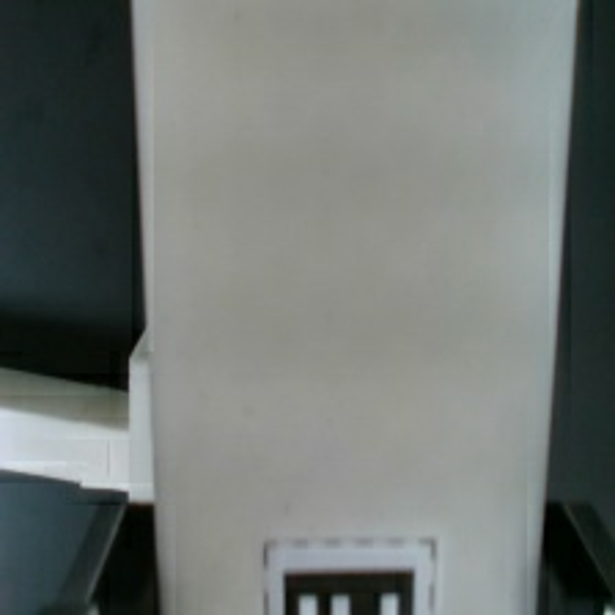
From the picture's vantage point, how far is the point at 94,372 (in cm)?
26.1

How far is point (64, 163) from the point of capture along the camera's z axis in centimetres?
24.4

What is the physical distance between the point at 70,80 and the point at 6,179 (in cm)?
4.9

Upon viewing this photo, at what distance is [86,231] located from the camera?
250 millimetres

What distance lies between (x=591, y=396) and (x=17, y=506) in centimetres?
36.5

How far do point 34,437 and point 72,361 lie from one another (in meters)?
0.03

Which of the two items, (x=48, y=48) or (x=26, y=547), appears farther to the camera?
(x=26, y=547)

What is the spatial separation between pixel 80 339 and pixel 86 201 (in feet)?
0.15

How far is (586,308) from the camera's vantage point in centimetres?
27.2

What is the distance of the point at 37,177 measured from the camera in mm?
244

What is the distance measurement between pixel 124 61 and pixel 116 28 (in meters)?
0.01

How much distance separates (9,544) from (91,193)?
14.0 centimetres

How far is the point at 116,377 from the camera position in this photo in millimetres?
262

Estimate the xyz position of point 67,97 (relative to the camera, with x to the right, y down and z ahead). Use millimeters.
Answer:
(-134, -63, 239)

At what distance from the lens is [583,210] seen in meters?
0.26

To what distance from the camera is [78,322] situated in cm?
25.7

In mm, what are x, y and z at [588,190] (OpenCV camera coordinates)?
(167, -38, 262)

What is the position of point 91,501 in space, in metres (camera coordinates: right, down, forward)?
(-0.137, 0.070, 0.272)

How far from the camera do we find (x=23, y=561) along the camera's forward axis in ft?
0.90
